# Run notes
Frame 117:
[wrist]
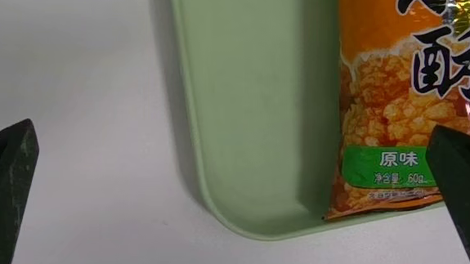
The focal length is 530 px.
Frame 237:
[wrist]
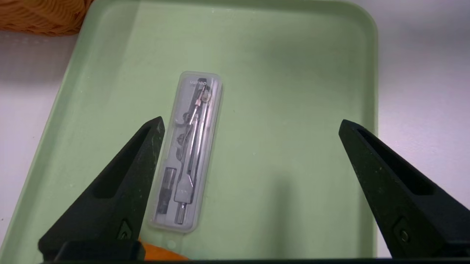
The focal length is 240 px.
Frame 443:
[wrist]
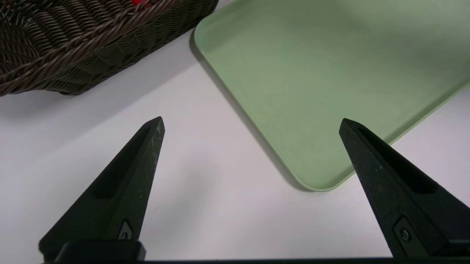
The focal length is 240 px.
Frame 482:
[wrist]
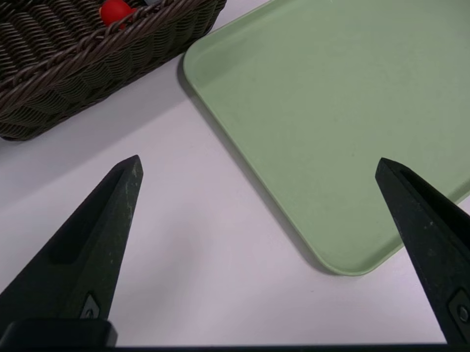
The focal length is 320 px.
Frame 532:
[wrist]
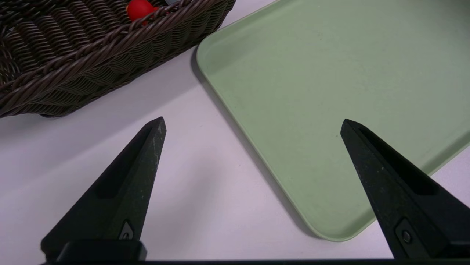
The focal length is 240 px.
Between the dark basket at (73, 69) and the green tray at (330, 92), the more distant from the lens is the green tray.
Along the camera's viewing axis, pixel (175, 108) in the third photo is 0.295m out.
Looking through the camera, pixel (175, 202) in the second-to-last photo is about 0.283m away.
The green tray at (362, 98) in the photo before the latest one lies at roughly 0.312m from the camera.
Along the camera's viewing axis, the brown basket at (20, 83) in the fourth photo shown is 0.204m out.
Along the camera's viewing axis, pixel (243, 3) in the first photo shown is 0.230m out.
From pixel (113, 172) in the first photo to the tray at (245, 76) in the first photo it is 0.072m.
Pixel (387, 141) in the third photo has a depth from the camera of 0.281m.
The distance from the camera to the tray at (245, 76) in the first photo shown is 0.235m.
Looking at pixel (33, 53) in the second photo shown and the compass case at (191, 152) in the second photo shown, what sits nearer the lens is the compass case at (191, 152) in the second photo shown.
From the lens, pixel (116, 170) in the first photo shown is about 0.230m away.
